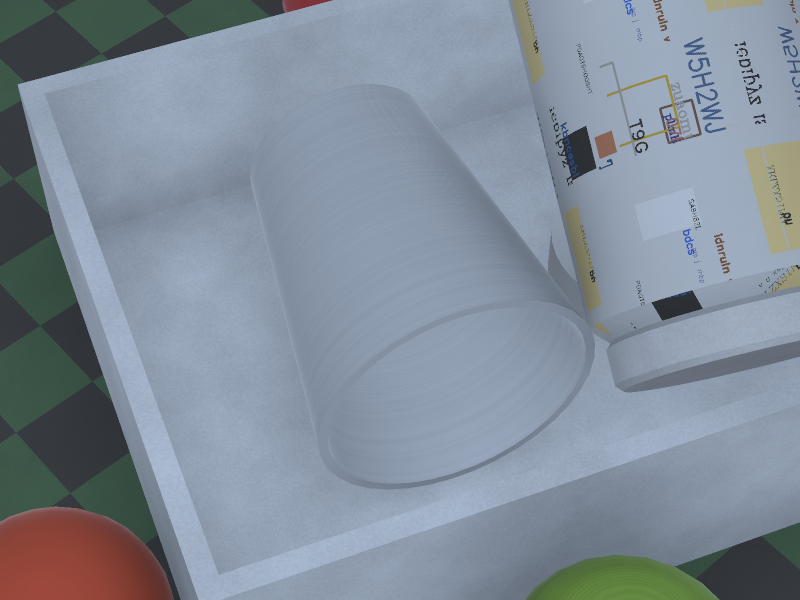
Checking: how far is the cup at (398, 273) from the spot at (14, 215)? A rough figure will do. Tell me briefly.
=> Straight line: 189 mm.
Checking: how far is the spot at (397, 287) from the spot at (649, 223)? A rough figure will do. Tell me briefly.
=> Straight line: 73 mm.
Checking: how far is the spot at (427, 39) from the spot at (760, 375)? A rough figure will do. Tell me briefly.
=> Straight line: 162 mm.
